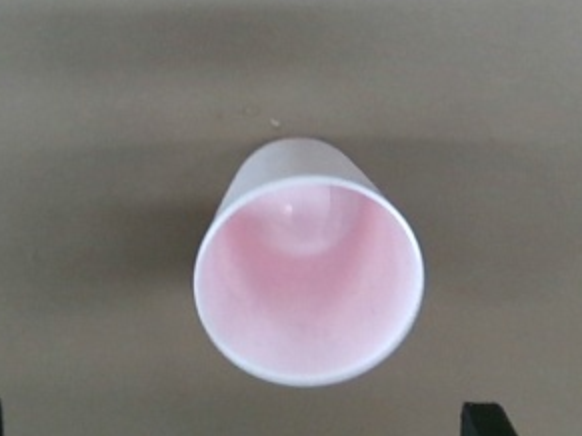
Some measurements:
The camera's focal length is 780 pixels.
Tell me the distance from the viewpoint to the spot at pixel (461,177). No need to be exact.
Around 13 in.
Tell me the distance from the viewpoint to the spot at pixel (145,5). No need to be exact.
Around 12 in.
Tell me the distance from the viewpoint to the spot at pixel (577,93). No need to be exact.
Around 13 in.
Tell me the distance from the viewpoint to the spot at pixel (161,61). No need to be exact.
Around 12 in.
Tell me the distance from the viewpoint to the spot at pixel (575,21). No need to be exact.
Around 12 in.
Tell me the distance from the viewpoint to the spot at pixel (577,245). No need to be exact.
Around 14 in.
